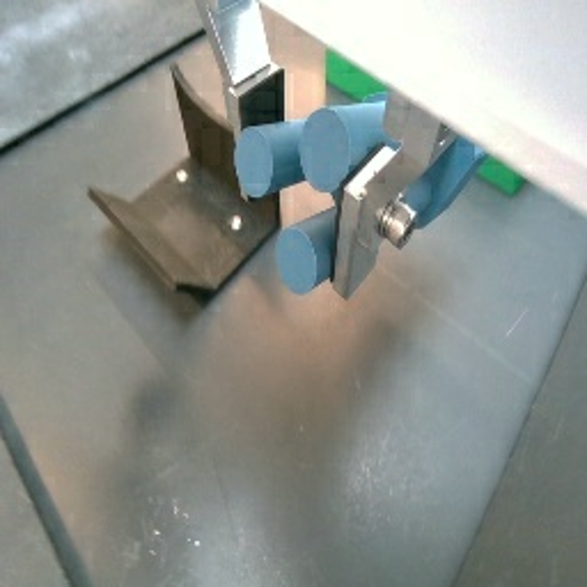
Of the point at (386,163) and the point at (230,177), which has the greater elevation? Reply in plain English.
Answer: It's the point at (386,163).
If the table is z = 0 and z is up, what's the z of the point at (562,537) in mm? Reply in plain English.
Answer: It's 35 millimeters up.
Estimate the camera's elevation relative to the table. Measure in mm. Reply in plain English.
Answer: It's 219 millimeters up.
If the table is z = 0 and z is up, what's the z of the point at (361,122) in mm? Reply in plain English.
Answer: Its height is 154 millimeters.
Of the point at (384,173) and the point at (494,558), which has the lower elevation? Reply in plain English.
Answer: It's the point at (494,558).
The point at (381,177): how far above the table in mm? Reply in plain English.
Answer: It's 152 millimeters up.
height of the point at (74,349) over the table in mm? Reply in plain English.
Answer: It's 0 millimeters up.
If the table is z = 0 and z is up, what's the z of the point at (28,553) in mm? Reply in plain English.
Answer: It's 17 millimeters up.
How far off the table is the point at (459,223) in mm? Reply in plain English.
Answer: Its height is 0 millimeters.
